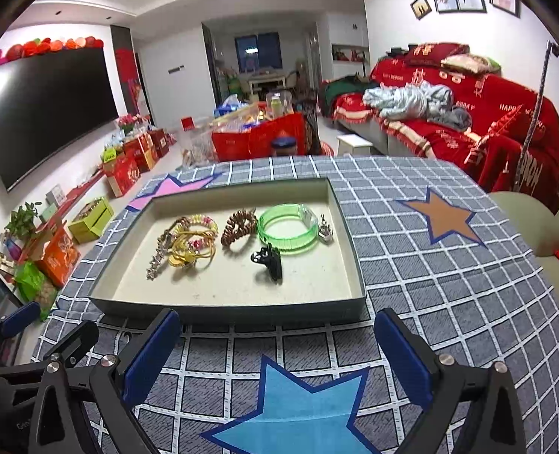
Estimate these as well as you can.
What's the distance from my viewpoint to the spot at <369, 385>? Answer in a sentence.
The spot at <369, 385> appears at a camera distance of 13.7 cm.
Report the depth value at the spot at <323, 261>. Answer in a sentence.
The range from the camera to the spot at <323, 261> is 24.4 cm.
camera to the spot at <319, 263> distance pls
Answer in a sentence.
Along the camera's viewing axis, the spot at <319, 263> is 24.3 cm out.
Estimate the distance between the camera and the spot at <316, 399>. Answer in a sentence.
The range from the camera to the spot at <316, 399> is 13.5 cm.
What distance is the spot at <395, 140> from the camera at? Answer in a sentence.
The distance from the camera to the spot at <395, 140> is 128.1 cm.
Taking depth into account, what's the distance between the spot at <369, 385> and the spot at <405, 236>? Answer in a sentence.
The Euclidean distance from the spot at <369, 385> to the spot at <405, 236> measures 19.3 cm.
